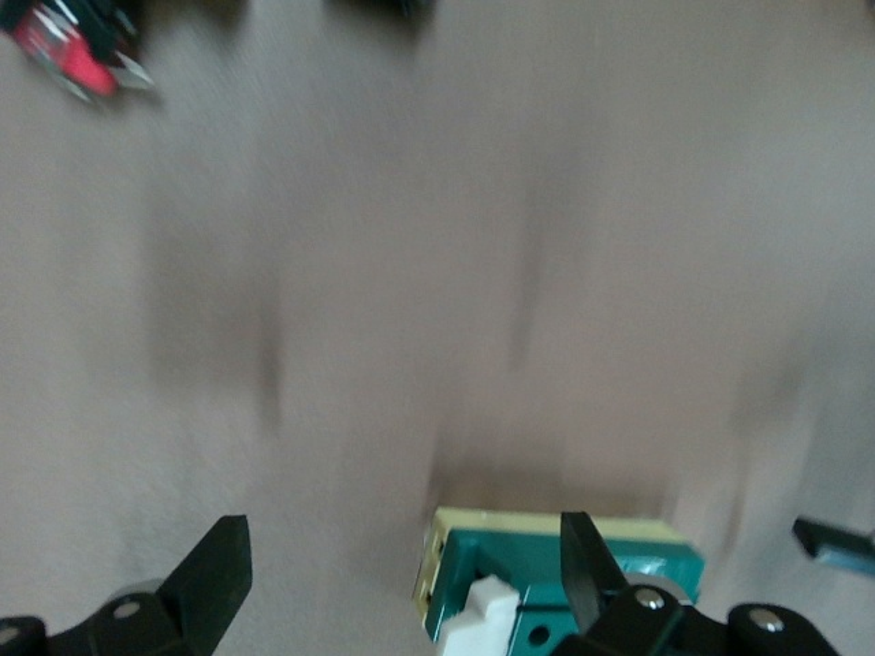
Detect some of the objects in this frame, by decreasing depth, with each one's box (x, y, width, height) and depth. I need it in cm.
- green and yellow box: [414, 507, 291, 149]; 19.3 cm
- red and black object: [0, 0, 153, 100]; 13.4 cm

